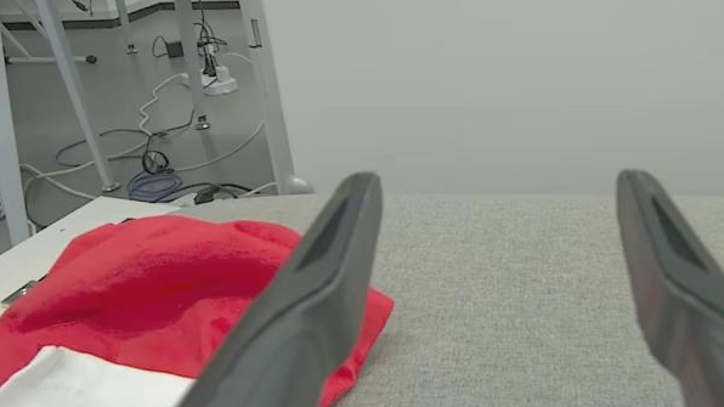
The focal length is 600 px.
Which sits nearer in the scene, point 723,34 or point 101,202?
point 723,34

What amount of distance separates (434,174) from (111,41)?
2.447 meters

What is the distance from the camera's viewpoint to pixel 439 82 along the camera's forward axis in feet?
2.294

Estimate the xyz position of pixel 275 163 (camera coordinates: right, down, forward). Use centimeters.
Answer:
(-11.2, -5.5, 81.8)

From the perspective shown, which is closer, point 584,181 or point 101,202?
point 584,181

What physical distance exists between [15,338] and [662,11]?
24.48 inches

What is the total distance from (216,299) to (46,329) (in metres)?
0.105

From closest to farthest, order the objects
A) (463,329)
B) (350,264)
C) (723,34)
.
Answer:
(350,264), (463,329), (723,34)

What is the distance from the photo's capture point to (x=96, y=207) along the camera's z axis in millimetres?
1012

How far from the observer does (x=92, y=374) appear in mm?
287

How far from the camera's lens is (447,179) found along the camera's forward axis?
0.764 metres

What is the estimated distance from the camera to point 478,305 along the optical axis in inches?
13.97

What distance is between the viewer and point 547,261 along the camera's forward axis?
1.258ft

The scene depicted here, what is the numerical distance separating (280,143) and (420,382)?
21.27 inches

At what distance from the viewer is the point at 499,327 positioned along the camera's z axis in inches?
13.18

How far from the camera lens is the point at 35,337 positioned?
1.210ft

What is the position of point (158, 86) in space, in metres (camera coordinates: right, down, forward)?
(-0.691, -0.408, 2.167)

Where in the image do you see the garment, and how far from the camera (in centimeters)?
[146,300], 36.0 centimeters
